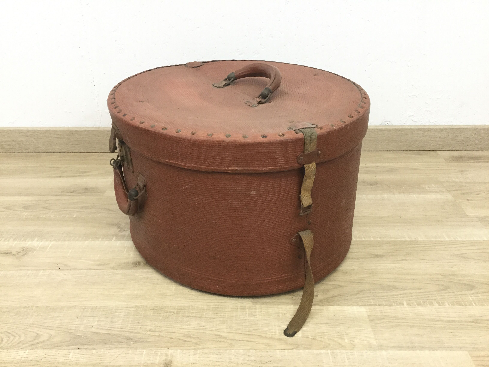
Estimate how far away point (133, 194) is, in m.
0.793
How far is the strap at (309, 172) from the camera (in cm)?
68.4
